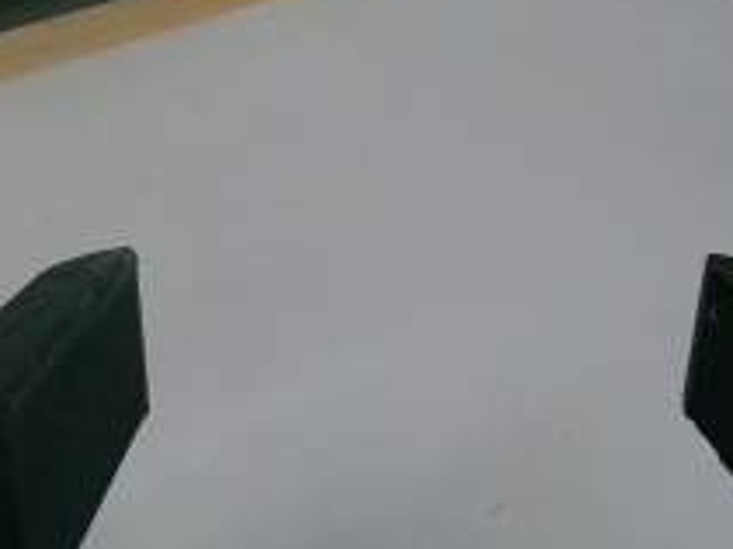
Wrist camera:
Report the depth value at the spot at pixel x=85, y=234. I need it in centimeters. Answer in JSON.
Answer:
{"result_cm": 30.7}
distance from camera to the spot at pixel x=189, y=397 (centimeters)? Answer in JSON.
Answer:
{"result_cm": 25.4}
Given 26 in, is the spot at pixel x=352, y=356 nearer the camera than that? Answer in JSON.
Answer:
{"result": true}
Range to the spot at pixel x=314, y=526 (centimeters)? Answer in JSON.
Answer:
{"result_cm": 22.5}
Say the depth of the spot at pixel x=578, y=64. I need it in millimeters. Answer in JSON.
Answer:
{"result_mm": 416}
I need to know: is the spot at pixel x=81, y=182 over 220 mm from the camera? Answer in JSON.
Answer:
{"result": true}
